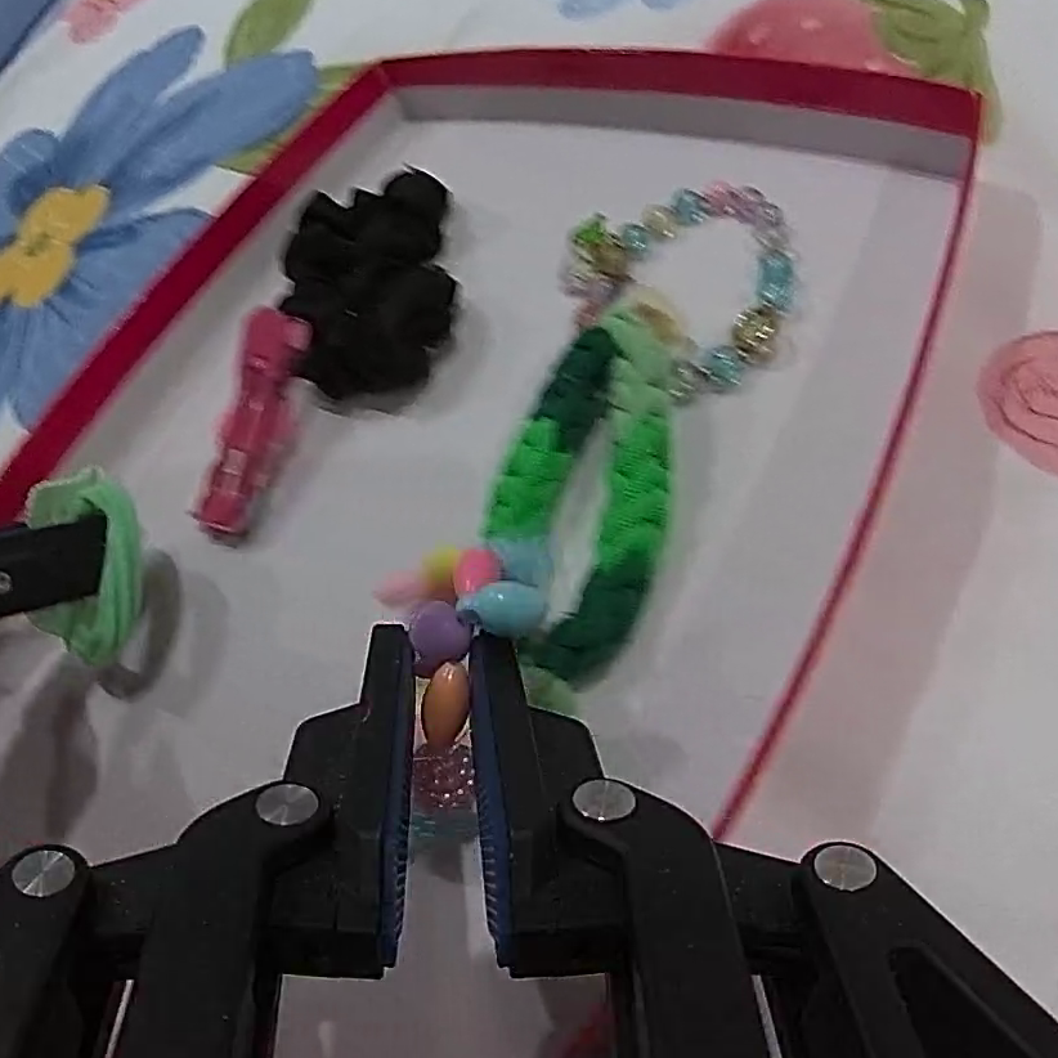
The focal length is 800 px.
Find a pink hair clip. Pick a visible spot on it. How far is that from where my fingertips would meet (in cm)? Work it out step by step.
Where the fingertips would meet: pixel (437, 662), depth ≈ 12.9 cm
Pink hair clip: pixel (250, 424), depth ≈ 20.1 cm
Ahead = object depth - fingertip depth = 20.1 - 12.9 = 7.2 cm
Right of the fingertips ≈ -4.8 cm
Down from the fingertips ≈ -4.2 cm
Total distance = √(ahead² + right² + down²) = √(7.2² + (-4.8)² + (-4.2)²) = 9.6 cm
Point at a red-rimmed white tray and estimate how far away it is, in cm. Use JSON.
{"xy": [837, 86], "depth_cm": 17.5}
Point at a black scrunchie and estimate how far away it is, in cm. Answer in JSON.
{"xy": [382, 295], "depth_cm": 20.1}
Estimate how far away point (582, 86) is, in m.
0.230
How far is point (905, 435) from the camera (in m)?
0.140
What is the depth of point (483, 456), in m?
0.183
